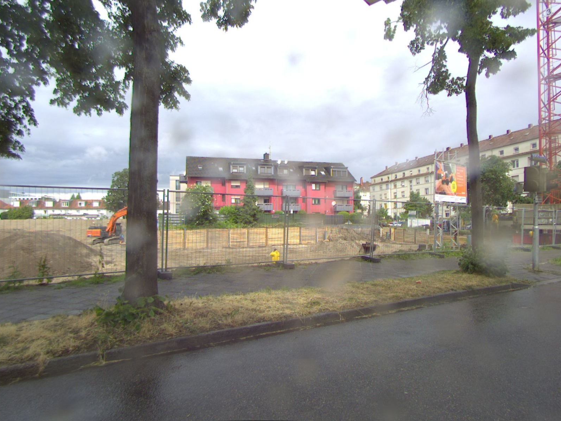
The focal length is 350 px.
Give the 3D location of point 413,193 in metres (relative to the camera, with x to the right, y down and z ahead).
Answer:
(30.00, -3.66, 80.21)

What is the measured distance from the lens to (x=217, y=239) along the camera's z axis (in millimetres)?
45548

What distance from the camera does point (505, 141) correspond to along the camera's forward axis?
71937 millimetres

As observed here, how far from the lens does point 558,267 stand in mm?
11406

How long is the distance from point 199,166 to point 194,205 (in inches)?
760

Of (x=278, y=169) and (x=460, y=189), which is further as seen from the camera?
(x=278, y=169)

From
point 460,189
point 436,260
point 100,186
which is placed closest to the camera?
point 100,186

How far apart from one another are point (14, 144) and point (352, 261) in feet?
29.0

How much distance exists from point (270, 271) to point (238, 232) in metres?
38.9

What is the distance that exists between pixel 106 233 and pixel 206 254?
1039 inches

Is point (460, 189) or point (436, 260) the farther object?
point (460, 189)

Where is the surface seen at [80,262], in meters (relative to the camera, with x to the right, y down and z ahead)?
(-15.78, 3.91, 26.30)

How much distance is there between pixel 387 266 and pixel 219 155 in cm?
6281

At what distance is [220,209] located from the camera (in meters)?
53.0

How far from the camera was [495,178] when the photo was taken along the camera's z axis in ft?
157

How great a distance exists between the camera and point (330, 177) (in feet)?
233

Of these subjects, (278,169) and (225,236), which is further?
(278,169)

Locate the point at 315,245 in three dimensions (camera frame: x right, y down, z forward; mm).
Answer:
(4105, 3968, 41266)

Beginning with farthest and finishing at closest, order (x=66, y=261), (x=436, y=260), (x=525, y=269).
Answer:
(x=66, y=261) → (x=436, y=260) → (x=525, y=269)

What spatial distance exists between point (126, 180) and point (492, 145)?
281ft

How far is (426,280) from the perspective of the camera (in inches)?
308

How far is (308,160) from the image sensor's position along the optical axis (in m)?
75.2

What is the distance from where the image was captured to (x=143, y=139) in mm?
4604
